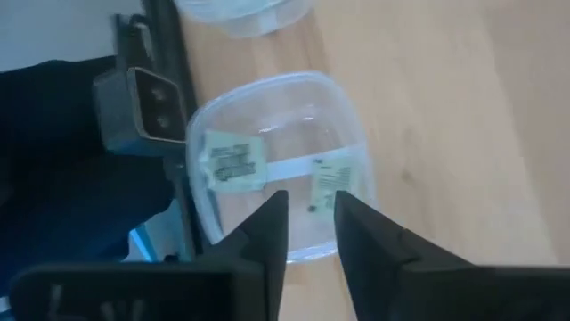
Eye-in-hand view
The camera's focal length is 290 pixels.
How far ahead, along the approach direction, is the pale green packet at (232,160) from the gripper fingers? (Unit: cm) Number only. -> 4.6
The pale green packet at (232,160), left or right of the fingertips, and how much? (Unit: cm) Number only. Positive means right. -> -3.8
